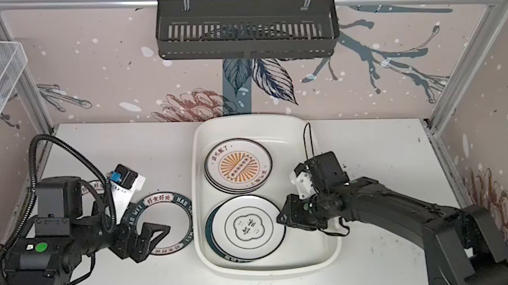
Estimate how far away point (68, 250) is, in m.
0.549
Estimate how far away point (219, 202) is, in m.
1.028
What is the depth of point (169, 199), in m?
1.054
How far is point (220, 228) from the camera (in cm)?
99.7
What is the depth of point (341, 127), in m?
1.260
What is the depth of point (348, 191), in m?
0.706
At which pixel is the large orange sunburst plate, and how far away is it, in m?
(233, 166), 1.105 m
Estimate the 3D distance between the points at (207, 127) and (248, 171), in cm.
16.3
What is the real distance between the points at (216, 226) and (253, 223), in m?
0.089
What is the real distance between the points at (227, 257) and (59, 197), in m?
0.463
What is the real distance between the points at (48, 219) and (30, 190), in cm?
4.9
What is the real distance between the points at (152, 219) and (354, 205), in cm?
52.1
